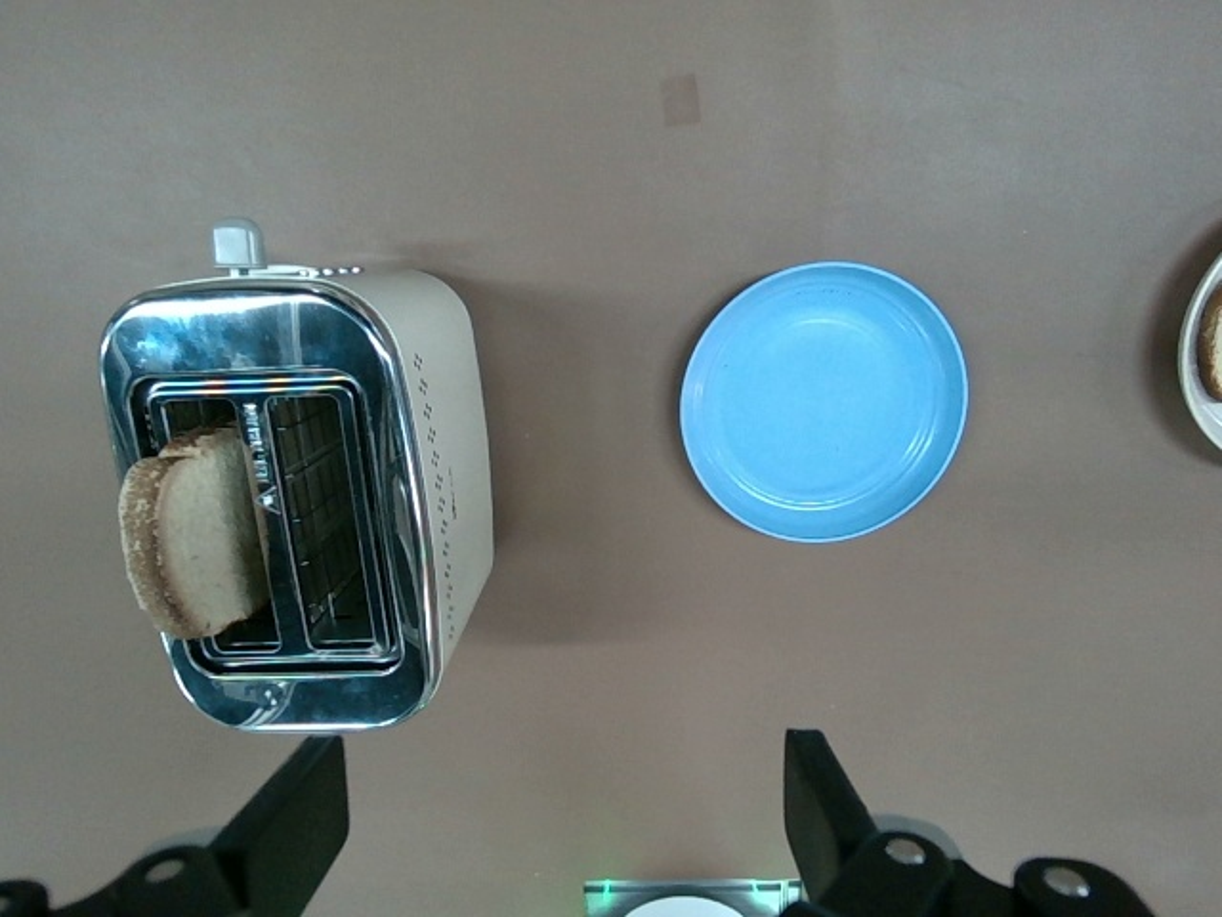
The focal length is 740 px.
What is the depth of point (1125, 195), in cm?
49.3
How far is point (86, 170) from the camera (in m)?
0.501
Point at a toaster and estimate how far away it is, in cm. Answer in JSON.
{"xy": [340, 371], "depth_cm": 35.1}
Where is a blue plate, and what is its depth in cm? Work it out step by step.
Pixel: (825, 383)
Edges: (680, 402), (967, 402)
Size in the image = 967 - 680 = 287 px
Actual size ≈ 19.9 cm
Depth = focal length * actual size / size in the image = 740 * 19.9 / 287 = 51.3 cm
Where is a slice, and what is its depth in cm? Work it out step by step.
Pixel: (193, 553)
Edges: (176, 439), (205, 635)
Size in the image = sqrt((205 - 176)^2 + (635 - 439)^2) = 198 px
Actual size ≈ 9.8 cm
Depth = focal length * actual size / size in the image = 740 * 9.8 / 198 = 36.6 cm
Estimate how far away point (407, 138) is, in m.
0.492
